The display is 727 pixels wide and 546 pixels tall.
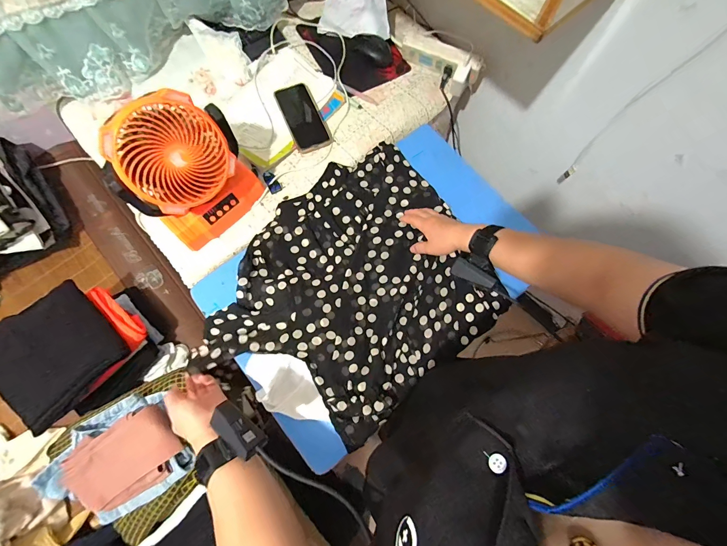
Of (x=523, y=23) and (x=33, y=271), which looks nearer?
(x=523, y=23)

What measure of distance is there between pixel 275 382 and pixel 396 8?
934 millimetres

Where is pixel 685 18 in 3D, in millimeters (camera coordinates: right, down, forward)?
(495, -393, 485)

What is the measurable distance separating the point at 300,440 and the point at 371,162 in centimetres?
54.4

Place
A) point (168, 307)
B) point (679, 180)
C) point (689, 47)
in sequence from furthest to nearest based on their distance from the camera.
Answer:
point (168, 307) > point (679, 180) > point (689, 47)

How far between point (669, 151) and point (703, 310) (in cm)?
55.5

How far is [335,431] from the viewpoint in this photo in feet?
1.687

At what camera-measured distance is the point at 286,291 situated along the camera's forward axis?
550 mm

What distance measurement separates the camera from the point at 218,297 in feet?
1.880

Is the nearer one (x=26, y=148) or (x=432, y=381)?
(x=432, y=381)

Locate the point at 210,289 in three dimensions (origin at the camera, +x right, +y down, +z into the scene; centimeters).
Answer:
(-28.1, 3.1, 58.0)

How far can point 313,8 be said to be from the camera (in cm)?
81.8

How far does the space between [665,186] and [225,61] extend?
985mm

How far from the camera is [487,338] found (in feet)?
4.381

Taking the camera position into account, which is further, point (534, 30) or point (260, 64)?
point (260, 64)

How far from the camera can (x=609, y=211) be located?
777 mm

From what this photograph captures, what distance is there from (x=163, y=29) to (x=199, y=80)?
0.391 feet

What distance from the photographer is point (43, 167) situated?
1.022 m

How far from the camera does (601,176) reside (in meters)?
0.727

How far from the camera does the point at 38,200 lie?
90.8cm

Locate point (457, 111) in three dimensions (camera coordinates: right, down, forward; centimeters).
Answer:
(28.5, -48.8, 95.3)

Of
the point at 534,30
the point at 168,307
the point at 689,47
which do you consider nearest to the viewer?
the point at 534,30

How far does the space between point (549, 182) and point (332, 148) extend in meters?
0.605
